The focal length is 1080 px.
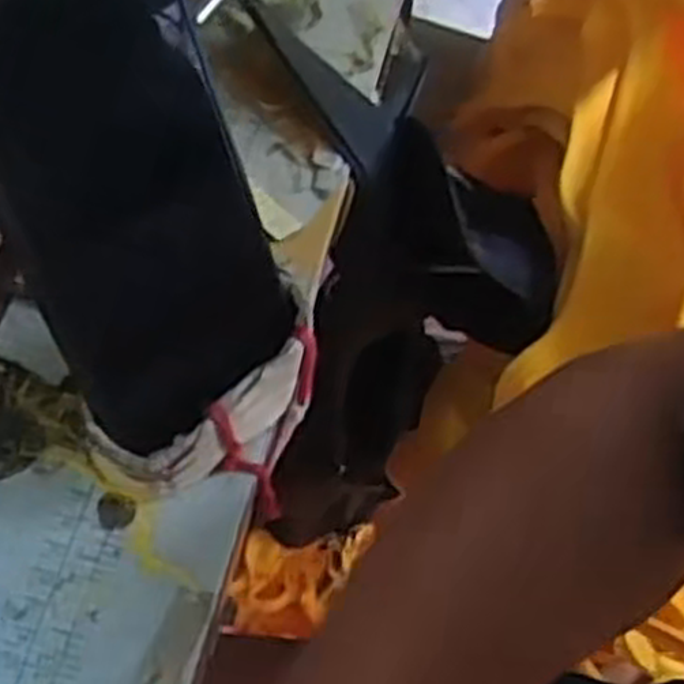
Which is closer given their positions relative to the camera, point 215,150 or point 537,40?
point 215,150

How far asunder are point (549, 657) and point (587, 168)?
30.4cm

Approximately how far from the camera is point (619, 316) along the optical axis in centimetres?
47.4

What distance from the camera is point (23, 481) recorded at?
1.193ft

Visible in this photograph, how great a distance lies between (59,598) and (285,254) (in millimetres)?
161

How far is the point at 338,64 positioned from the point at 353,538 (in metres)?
0.384

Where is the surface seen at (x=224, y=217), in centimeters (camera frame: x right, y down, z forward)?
(-4.0, -4.2, 36.1)

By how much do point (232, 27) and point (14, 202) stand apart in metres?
0.206

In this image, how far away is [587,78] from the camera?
0.628 meters

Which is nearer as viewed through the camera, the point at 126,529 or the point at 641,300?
the point at 126,529

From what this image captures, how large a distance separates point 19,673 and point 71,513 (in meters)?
0.054

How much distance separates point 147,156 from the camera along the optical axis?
1.103 feet

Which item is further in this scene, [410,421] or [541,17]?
[410,421]

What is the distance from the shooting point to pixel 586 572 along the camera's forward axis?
300 mm

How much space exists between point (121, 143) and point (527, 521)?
16.4cm

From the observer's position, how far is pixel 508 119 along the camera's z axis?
0.658m

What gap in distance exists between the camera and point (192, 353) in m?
0.357

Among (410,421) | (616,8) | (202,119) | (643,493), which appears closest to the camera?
(643,493)

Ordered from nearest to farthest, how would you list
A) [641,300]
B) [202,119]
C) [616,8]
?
[202,119] < [641,300] < [616,8]

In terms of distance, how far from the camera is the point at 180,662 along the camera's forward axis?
34.2 centimetres

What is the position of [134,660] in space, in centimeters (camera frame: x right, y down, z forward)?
(-6.6, 10.1, 34.1)

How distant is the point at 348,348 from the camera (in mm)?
555

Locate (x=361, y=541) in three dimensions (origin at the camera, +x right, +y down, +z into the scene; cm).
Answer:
(1.4, 14.0, 76.6)
